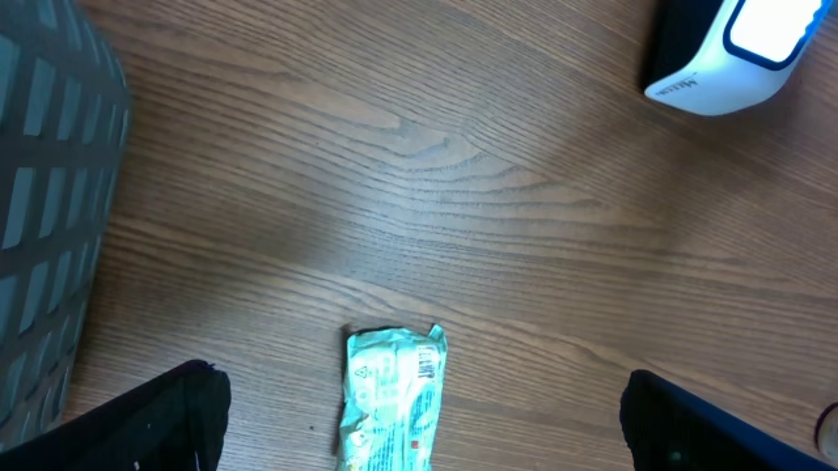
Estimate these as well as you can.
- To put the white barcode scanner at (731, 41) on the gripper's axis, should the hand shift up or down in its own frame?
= up
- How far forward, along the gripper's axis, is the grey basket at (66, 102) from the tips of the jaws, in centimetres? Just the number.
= 8.5
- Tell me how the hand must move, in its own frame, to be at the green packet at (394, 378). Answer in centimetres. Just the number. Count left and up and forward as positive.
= +1.8, -15.3, +15.8
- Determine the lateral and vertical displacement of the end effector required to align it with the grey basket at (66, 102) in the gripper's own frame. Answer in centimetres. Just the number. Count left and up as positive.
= +12.6, +4.9
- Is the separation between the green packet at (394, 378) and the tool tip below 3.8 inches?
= no
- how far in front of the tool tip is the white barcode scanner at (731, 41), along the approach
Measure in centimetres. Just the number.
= 25.9
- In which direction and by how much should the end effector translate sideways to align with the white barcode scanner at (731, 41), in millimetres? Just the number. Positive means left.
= -220
